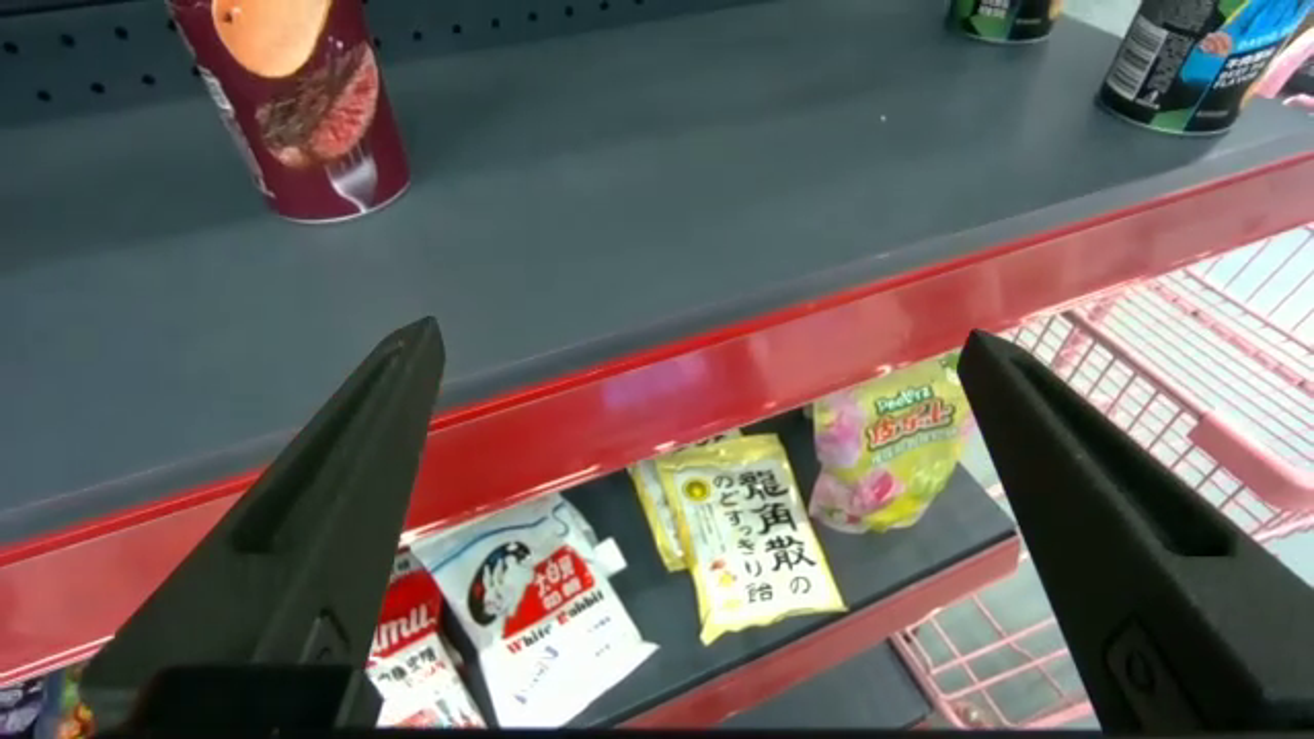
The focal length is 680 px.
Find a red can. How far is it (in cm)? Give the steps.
Pixel: (288, 103)
Opposite edges: (224, 120), (381, 73)
Size in pixels = √((381 − 224)² + (120 − 73)²) = 164 px
Real size ≈ 6.7 cm
Depth = focal length × real size / size in pixels = 680 × 6.7 / 164 = 27.8 cm
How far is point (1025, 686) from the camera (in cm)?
105.9
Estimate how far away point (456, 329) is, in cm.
24.2
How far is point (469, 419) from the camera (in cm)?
22.0
